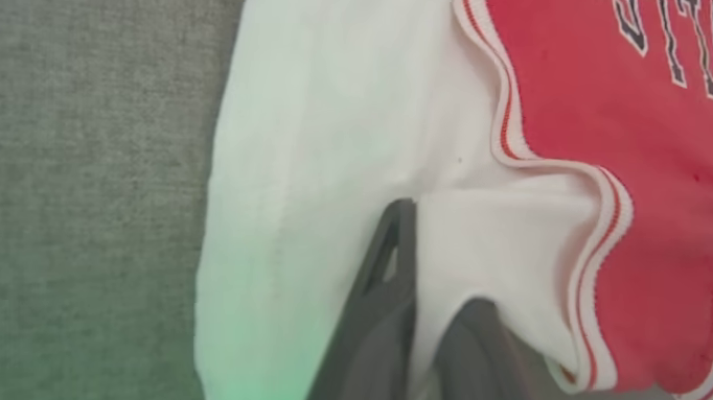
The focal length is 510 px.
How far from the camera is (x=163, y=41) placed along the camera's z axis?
0.371 feet

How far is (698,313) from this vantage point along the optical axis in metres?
0.168

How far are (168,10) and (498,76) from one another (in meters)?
0.089

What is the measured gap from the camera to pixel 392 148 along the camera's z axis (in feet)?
0.399

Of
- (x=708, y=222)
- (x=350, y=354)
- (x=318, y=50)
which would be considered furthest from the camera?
(x=708, y=222)

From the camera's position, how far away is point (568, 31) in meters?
0.166

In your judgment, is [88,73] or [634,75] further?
[634,75]

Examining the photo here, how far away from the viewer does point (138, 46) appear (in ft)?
0.362

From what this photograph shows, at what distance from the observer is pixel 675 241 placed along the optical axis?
0.540ft

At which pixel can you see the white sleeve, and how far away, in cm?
[324,83], 12.4 cm

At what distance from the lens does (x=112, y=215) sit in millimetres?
106

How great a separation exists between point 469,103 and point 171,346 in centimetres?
9.4

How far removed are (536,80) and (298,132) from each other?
3.23 inches

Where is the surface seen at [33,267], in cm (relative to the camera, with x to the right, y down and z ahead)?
(-5.7, 1.2, 9.9)

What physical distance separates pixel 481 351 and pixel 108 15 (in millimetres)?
97

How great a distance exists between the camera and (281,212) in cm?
11.6

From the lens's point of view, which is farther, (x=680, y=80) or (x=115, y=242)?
(x=680, y=80)

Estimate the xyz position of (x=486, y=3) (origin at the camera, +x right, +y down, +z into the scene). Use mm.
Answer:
(40, -60, 150)
